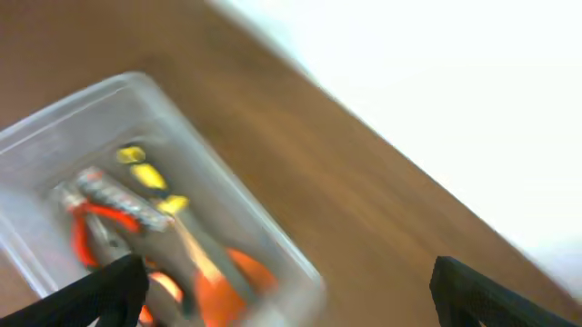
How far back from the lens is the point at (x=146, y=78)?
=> about 43.0 cm
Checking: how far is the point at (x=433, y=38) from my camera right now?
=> about 32.9 cm
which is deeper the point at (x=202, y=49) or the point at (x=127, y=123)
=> the point at (x=202, y=49)
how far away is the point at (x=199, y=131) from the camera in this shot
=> about 42.2 cm
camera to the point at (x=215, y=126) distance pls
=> about 43.0 cm
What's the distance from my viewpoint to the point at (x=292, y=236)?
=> about 40.4 cm
